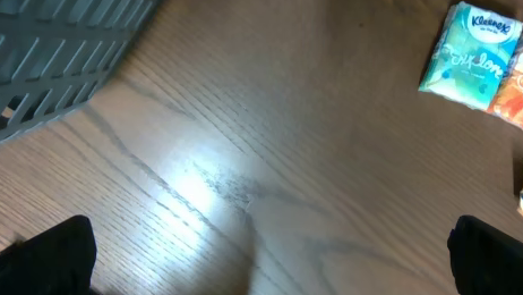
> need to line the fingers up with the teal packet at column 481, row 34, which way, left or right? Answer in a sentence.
In this image, the teal packet at column 481, row 34 sits on the gripper's right.
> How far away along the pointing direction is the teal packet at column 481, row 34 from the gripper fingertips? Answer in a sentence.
The approach-axis offset between the TCP and the teal packet at column 481, row 34 is 20.7 cm.
